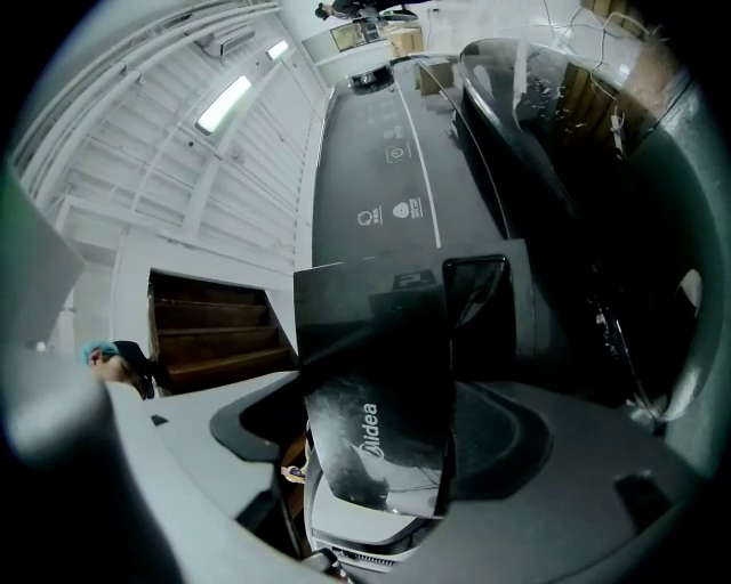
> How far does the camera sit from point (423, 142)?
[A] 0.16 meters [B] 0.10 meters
[B]
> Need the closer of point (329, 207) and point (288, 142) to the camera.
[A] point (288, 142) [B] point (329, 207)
[B]
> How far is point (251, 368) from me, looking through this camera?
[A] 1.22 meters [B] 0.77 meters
[A]
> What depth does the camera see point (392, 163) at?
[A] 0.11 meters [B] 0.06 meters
[A]
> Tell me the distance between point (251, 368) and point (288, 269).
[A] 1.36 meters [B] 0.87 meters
[A]
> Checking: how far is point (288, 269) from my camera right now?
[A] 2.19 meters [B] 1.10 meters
[A]
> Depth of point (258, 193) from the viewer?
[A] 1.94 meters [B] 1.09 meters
[A]
